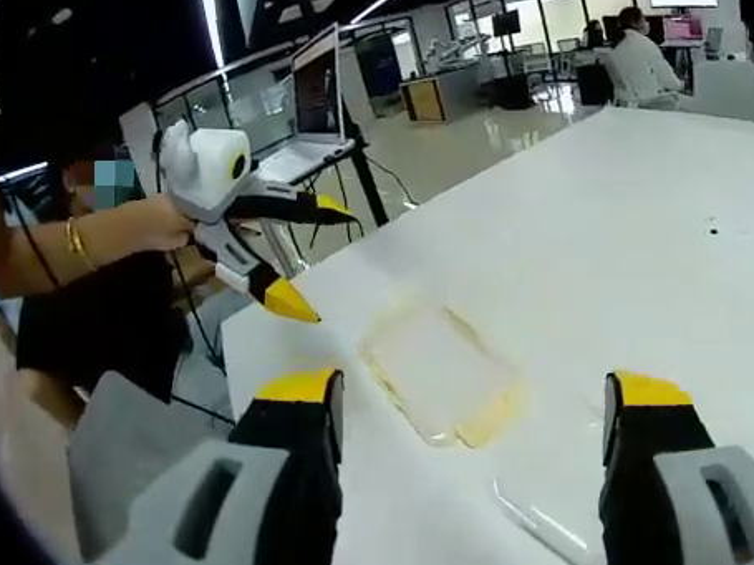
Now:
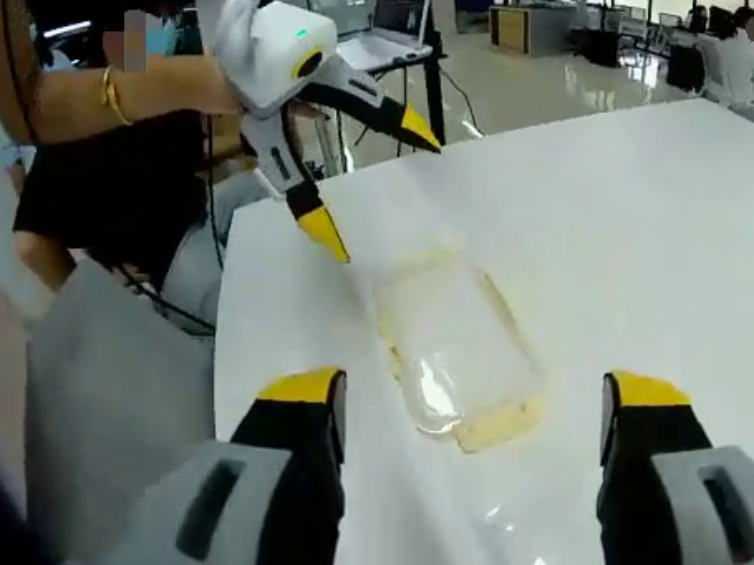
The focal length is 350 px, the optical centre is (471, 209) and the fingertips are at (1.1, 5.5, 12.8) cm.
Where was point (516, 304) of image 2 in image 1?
[479, 324]
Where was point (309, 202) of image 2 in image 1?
[267, 278]
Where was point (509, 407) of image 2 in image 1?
[493, 403]
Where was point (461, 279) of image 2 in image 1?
[429, 320]
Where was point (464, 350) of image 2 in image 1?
[445, 371]
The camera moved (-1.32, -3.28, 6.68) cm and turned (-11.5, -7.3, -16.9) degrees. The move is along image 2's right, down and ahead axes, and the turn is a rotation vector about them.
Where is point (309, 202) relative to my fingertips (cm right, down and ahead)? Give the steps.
Match in image 1: (267, 278)
Lens distortion: too large to triangulate
Depth ≈ 23.9 cm
Right of the camera ≈ -12.0 cm
Down from the camera ≈ -0.5 cm
Offset = (right, down, depth) - fingertips = (-12.0, -0.5, 23.9) - (1.1, 5.5, 12.8) = (-13.1, -6.0, 11.1) cm
Is that point where the fingertips would close? no
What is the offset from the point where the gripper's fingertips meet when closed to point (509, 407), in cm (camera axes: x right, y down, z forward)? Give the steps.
Match in image 1: (493, 403)
Lens distortion: large, but it mostly cancels out here
Without the rotation = (493, 403) rotated by (11.5, 7.3, 16.9) degrees = (491, 325)
Parallax in y = 325 - 407 = -82 px
Pixels from centre = 325 - 209 = 116 px
Depth = (focal length · move down - pixels from centre · move ahead) / parallax = (350 · (-3.28) - 116 · 6.68) / (-82) = (-1148 - 774.88) / (-82) = -1922.88 / (-82) = 23.4 cm
Right of the camera ≈ 2.9 cm
Down from the camera ≈ 15.1 cm
Offset = (right, down, depth) - fingertips = (2.9, 15.1, 23.4) - (1.1, 5.5, 12.8) = (1.8, 9.6, 10.6) cm
Is that point where the fingertips would close? no
